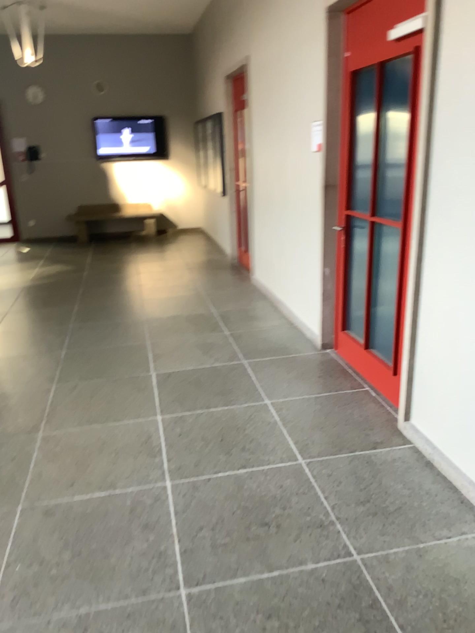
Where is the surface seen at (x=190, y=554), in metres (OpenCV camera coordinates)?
(-0.20, 0.97, 2.13)

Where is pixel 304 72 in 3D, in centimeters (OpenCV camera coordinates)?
(50, -184, 395)

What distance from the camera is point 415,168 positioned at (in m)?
2.56

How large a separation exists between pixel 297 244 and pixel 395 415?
72.3 inches

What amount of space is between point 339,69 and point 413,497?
261cm

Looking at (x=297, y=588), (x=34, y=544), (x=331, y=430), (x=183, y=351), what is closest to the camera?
(x=297, y=588)

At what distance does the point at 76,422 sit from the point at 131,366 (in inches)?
34.5

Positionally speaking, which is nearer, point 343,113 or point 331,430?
point 331,430

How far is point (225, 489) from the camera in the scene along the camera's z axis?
252 cm

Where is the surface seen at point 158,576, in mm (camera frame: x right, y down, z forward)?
(-310, 1012, 2023)

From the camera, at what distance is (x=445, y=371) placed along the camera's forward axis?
97.7 inches

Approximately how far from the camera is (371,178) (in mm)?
3846

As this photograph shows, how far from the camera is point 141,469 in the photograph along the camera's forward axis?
8.85 feet

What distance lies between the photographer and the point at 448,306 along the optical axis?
2.42m

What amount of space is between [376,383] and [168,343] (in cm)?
184

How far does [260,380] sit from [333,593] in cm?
184

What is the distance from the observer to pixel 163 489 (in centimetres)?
253

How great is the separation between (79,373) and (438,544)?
2.72m

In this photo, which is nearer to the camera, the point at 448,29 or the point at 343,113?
the point at 448,29

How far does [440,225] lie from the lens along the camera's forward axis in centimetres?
241

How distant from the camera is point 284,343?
4301 mm

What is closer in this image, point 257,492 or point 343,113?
point 257,492

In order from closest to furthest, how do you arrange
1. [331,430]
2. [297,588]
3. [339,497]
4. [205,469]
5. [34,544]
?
1. [297,588]
2. [34,544]
3. [339,497]
4. [205,469]
5. [331,430]
